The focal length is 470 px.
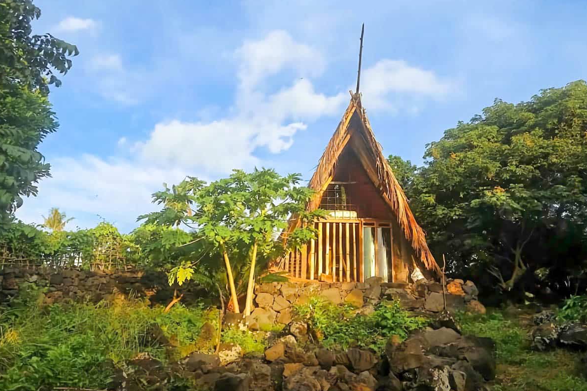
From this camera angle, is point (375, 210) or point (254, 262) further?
point (375, 210)

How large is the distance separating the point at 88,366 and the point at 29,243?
4889 millimetres

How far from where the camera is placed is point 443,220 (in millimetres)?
10741

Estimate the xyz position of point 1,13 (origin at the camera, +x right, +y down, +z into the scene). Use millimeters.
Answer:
(-3494, -2175, 5646)

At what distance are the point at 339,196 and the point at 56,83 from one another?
18.9 feet

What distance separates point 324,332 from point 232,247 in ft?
6.87

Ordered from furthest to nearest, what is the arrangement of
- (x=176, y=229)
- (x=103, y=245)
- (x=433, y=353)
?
(x=103, y=245) > (x=176, y=229) > (x=433, y=353)

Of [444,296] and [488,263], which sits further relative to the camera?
[488,263]

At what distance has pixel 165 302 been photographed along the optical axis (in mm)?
8720

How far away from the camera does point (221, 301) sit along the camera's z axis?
777cm

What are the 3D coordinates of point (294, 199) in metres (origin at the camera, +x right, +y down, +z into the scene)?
(0.02, 0.07, 7.65)

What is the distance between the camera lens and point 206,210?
24.1ft

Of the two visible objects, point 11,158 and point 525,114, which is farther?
point 525,114

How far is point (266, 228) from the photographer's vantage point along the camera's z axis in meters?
7.15

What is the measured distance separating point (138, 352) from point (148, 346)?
0.95 ft

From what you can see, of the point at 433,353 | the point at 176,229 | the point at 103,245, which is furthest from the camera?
the point at 103,245

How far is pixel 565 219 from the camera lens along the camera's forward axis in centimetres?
971

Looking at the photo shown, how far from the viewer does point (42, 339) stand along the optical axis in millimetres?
5181

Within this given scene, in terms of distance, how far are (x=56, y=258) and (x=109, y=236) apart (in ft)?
3.37

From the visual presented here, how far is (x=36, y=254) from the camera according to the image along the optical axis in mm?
8856

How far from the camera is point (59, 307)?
22.7ft

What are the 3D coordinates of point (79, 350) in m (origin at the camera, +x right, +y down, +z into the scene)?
(-2.27, 1.65, 5.02)

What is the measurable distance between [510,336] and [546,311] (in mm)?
1304
